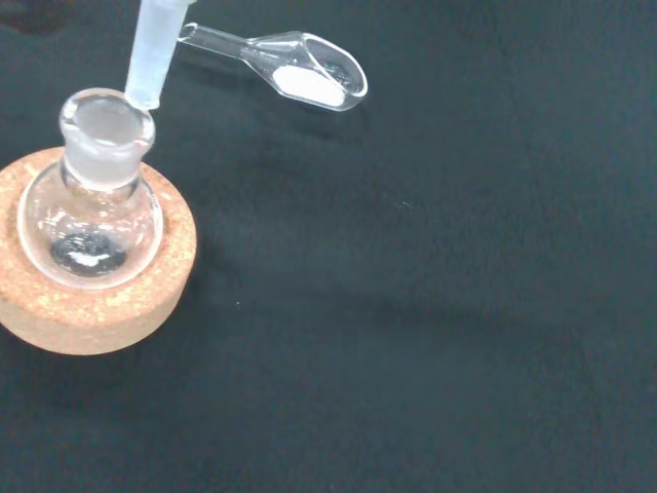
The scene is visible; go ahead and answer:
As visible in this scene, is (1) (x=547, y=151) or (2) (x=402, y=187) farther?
(1) (x=547, y=151)

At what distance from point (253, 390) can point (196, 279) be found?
0.055 meters

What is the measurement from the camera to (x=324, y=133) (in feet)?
1.152

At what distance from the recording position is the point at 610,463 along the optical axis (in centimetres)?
31.4

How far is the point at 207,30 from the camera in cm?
33.6

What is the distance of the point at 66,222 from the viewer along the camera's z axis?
0.217 metres

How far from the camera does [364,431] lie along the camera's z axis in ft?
0.893

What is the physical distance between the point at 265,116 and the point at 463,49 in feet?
0.582

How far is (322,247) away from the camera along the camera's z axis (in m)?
0.312

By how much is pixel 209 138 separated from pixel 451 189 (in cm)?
14.2

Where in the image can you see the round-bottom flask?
(91, 211)

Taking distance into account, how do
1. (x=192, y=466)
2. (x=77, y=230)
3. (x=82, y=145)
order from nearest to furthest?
(x=82, y=145) < (x=77, y=230) < (x=192, y=466)

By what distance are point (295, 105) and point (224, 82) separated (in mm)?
40

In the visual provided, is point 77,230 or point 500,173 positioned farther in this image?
point 500,173

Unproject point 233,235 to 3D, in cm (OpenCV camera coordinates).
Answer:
(-4.6, -0.6, 29.5)

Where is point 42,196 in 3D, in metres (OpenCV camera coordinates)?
(-0.100, -0.018, 0.219)

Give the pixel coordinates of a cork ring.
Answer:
(99, 298)

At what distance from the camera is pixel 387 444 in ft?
0.897

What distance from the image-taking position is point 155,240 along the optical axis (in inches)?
9.33
